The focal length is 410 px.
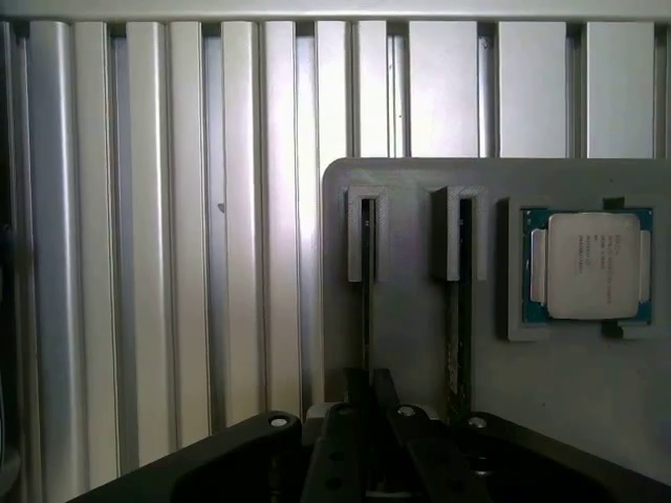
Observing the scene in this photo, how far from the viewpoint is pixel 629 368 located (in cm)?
17.3

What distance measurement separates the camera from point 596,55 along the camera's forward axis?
181mm

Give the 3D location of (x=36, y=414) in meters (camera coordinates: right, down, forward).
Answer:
(-0.129, 0.068, 0.176)

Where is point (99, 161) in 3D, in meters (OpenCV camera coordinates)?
(-0.102, -0.041, 0.177)

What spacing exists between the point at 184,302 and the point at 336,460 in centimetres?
11.6

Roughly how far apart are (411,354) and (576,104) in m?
0.133

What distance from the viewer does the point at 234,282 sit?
0.179m

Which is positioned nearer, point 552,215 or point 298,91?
point 552,215

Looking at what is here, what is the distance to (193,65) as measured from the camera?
6.99 inches

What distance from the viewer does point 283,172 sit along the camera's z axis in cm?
17.9

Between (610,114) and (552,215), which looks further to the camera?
(610,114)

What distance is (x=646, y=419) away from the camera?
0.174 m

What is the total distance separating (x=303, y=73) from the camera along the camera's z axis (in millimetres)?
180

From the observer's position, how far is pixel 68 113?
176 mm

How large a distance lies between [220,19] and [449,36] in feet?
0.327

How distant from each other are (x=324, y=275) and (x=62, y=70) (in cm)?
14.3

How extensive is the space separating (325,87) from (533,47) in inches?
3.66

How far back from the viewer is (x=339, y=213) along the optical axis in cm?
16.9

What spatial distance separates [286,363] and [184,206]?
0.267 ft

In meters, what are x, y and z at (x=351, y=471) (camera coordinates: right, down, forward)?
(0.003, 0.042, 0.080)
